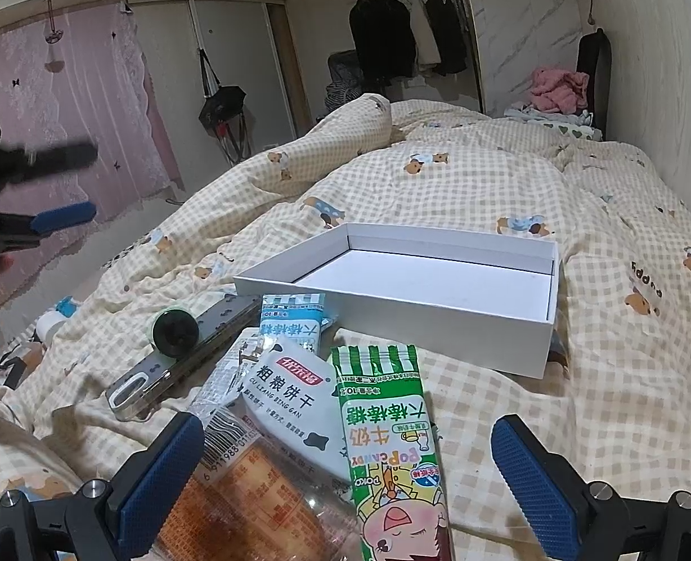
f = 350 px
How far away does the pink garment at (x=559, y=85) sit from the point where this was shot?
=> 1164 mm
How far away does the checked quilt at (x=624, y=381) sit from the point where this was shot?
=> 183 mm
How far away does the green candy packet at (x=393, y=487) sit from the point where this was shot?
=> 118 mm
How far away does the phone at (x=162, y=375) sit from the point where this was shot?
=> 208 mm
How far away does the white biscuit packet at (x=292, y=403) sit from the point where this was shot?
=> 146 mm
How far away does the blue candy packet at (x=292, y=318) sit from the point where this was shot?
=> 213 mm
